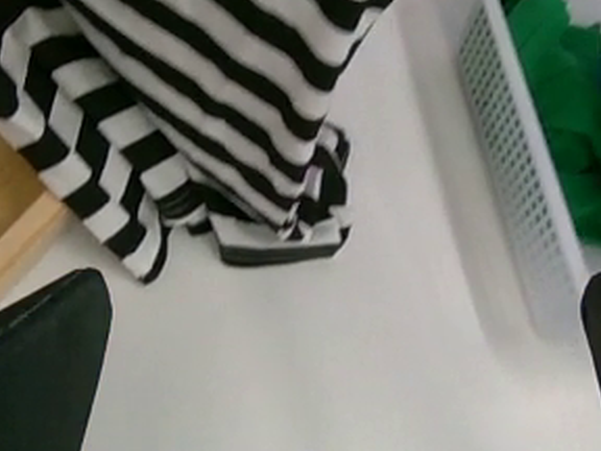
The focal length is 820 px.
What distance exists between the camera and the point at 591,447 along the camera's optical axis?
23.91 inches

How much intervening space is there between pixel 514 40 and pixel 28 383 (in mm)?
566

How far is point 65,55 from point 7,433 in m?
0.422

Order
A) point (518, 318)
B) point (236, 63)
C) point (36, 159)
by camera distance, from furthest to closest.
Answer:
point (518, 318) > point (36, 159) > point (236, 63)

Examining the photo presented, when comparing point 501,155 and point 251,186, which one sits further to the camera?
point 501,155

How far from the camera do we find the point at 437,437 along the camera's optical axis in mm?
566

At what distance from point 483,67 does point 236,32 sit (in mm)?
325

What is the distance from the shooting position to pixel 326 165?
57.3 centimetres

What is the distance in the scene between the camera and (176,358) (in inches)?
20.66

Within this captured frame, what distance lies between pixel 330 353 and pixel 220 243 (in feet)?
0.351

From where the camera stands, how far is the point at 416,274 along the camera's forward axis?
61.3cm

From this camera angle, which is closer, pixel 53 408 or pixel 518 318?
pixel 53 408

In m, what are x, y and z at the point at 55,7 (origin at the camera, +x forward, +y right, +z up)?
(0.497, -0.148, 0.133)

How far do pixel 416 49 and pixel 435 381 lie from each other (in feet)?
0.965

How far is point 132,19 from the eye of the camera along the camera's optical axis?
42.5cm

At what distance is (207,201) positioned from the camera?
543mm

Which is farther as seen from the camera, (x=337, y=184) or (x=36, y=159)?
(x=337, y=184)

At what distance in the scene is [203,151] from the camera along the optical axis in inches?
19.20

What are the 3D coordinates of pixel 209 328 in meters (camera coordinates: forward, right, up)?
(0.540, -0.058, -0.066)

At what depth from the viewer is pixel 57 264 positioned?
52.2cm

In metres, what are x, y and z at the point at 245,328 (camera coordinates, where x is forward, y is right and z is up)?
(0.548, -0.036, -0.068)

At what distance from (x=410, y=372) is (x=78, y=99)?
11.39 inches

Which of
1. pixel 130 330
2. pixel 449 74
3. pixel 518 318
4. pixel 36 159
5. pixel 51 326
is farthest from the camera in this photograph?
pixel 449 74
